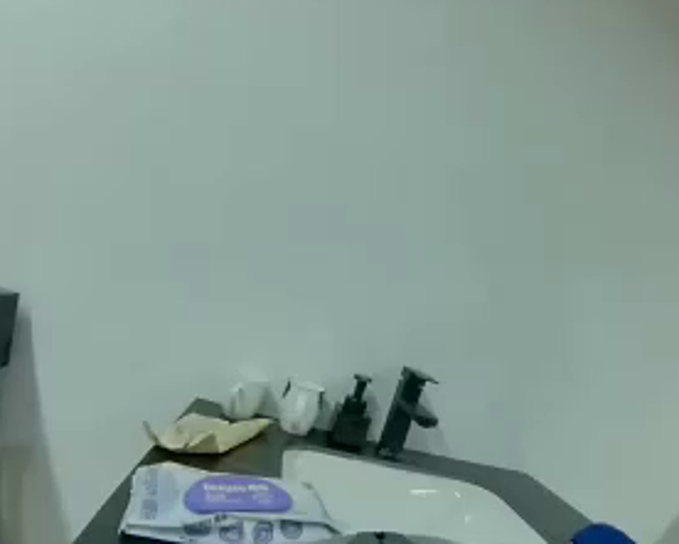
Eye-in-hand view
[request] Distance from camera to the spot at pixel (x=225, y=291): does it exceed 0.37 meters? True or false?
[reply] True
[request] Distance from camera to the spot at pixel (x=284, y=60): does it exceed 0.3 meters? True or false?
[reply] True
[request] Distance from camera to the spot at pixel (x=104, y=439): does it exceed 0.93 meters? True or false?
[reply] False
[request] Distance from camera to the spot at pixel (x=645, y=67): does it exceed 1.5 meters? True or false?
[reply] False
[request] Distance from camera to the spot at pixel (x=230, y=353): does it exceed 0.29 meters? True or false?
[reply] True
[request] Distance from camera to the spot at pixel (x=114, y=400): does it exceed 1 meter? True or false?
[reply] False
